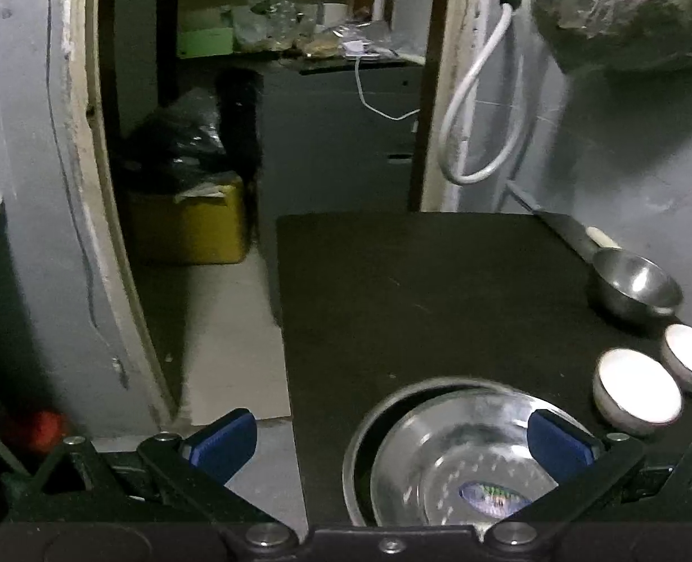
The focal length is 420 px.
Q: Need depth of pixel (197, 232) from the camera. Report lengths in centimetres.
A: Approximately 169 centimetres.
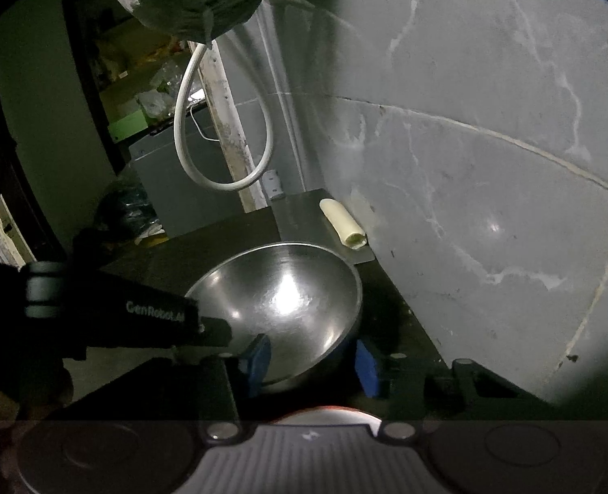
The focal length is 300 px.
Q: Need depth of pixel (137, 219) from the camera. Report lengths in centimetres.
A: Approximately 145 centimetres.
